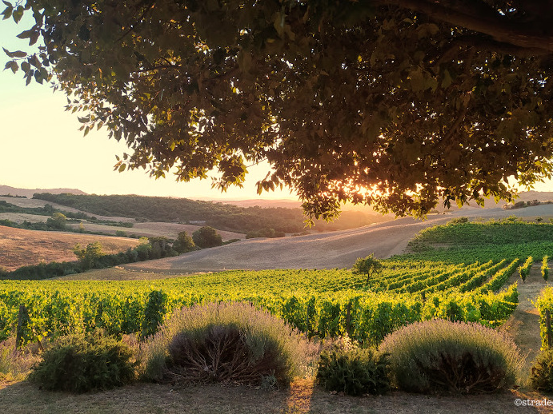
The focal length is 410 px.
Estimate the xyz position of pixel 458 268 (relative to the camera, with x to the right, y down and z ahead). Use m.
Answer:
(16.75, 5.62, 37.46)

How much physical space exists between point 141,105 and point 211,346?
13.8ft

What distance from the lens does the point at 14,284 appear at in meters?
41.2

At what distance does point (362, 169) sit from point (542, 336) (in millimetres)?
10119

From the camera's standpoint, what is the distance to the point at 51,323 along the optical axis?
16.8 metres

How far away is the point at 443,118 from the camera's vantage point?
6.38 m

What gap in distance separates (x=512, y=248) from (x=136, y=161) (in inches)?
2450

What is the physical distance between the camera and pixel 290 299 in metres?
16.2

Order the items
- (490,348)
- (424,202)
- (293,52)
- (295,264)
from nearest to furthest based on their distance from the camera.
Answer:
(293,52) → (490,348) → (424,202) → (295,264)

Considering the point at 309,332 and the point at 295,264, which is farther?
the point at 295,264

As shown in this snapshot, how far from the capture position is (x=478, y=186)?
7.78m

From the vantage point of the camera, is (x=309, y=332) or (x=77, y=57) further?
(x=309, y=332)

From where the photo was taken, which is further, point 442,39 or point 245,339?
point 245,339

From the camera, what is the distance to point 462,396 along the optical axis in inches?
244

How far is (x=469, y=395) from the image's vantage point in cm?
625

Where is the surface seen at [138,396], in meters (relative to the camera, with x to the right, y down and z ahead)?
(-2.08, 2.88, 6.27)

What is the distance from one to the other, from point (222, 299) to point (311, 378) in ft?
28.4

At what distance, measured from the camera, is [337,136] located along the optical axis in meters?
6.22

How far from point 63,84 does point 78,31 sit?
3440 mm

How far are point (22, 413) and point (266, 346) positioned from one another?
353 cm

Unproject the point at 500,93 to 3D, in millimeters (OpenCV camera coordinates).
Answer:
(3113, -1584, 5660)

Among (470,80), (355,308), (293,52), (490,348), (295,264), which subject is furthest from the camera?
(295,264)

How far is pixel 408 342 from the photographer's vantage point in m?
6.92
